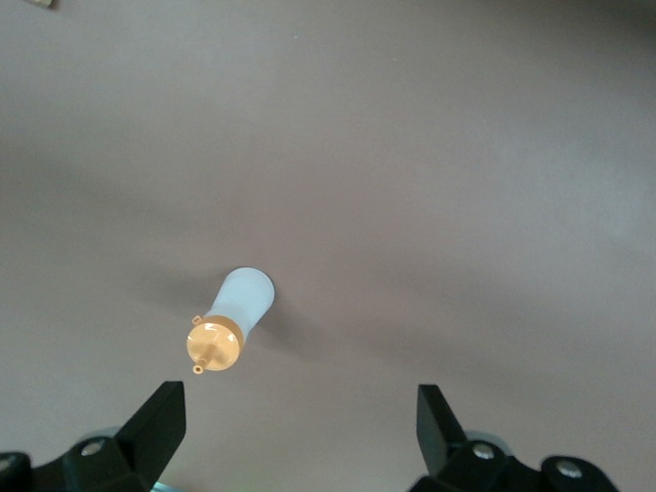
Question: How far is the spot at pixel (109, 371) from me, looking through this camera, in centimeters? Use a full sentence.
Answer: The spot at pixel (109, 371) sits 58.2cm from the camera.

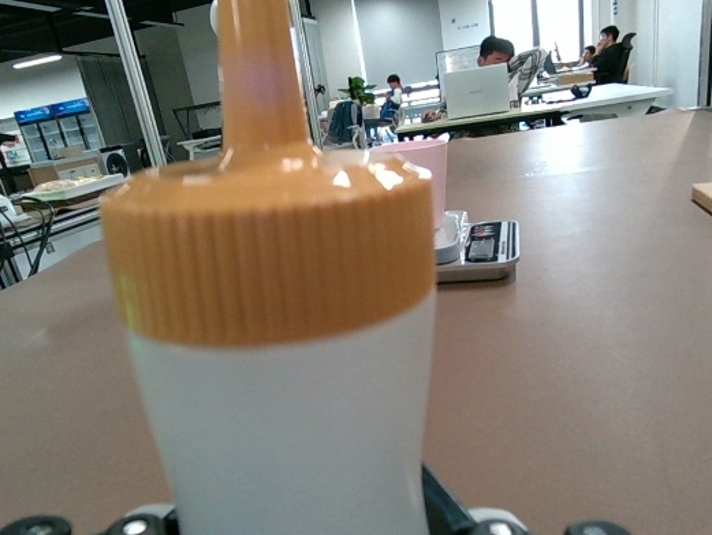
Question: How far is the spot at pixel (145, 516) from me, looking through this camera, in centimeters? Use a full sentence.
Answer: The spot at pixel (145, 516) sits 11.0cm from the camera.

